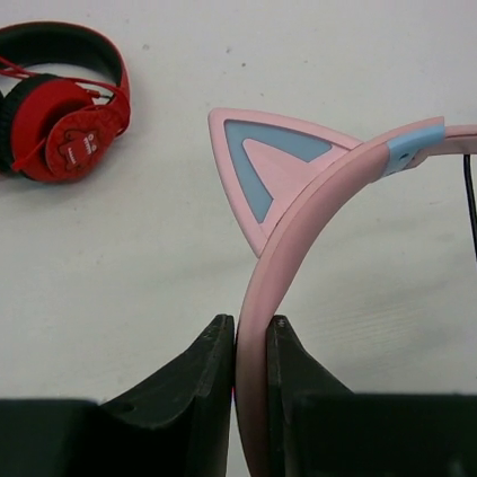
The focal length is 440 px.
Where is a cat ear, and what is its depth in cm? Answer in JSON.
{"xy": [268, 155], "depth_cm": 14.8}
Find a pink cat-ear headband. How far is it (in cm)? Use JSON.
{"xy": [291, 171], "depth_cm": 14.7}
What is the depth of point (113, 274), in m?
0.37
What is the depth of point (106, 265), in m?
0.37
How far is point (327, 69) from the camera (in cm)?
48.6
